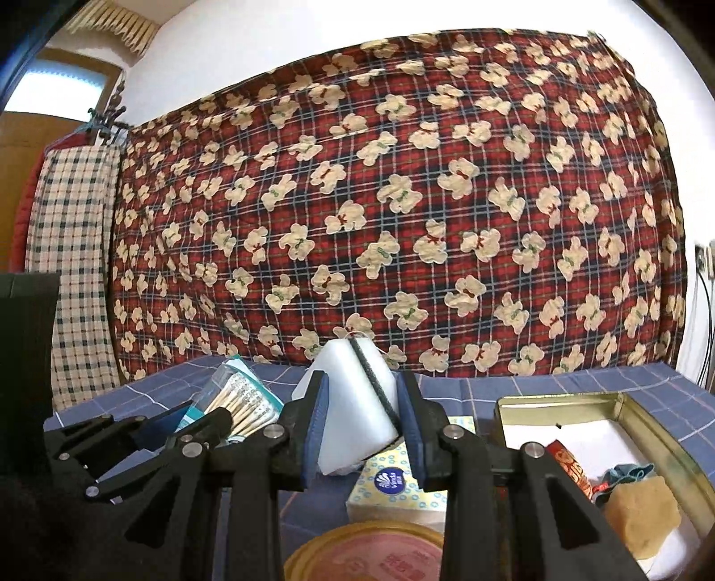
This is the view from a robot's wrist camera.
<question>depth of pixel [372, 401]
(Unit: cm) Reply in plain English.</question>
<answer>The picture puts pixel [372, 401] at a depth of 10.8 cm.</answer>
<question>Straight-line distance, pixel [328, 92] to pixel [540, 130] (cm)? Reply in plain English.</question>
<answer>The 3D distance between pixel [328, 92] and pixel [540, 130] comes to 43.6 cm.</answer>
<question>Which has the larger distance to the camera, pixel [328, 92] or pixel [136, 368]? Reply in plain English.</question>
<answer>Of pixel [328, 92] and pixel [136, 368], the more distant from the viewpoint is pixel [136, 368].</answer>
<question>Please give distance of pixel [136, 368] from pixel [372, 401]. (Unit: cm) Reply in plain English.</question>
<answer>The actual distance between pixel [136, 368] and pixel [372, 401] is close to 98.4 cm.</answer>
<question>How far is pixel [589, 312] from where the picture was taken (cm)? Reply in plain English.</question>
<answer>From the look of it, pixel [589, 312] is 40.6 cm from the camera.</answer>
